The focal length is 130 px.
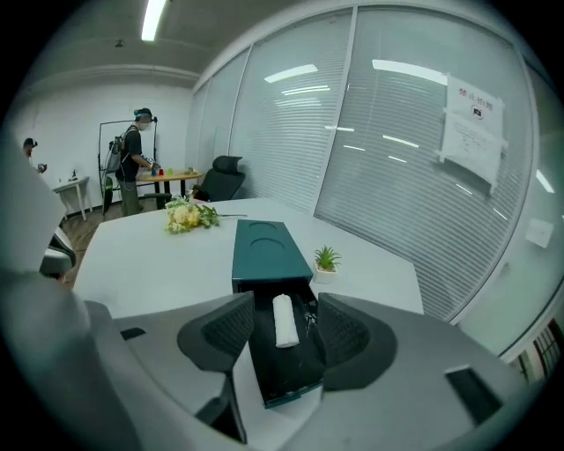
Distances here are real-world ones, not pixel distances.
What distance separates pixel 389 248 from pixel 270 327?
0.703m

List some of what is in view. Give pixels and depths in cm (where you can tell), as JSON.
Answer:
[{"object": "drawer", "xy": [285, 371]}, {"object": "person", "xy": [136, 162]}, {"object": "white roll", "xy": [283, 318], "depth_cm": 19.2}]

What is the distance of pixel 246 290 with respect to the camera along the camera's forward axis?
22.2 centimetres

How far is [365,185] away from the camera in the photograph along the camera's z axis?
2.010 feet

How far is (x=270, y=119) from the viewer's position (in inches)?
33.80

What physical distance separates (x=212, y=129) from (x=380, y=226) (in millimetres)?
2138

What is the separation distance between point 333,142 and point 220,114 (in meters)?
1.540

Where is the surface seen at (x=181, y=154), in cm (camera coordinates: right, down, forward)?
(-238.3, -168.0, 240.4)

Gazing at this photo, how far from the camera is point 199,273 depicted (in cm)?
27.8

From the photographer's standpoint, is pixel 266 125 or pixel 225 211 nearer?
pixel 225 211

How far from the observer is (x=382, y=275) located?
38.9 centimetres

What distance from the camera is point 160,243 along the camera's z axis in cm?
32.4

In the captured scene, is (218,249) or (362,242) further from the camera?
(362,242)

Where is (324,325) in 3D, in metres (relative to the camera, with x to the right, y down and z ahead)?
(0.034, 0.082, 0.094)

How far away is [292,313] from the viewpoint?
202mm

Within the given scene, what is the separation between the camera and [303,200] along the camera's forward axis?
85.3cm

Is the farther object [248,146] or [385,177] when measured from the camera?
[248,146]

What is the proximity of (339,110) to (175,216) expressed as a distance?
3.028 ft
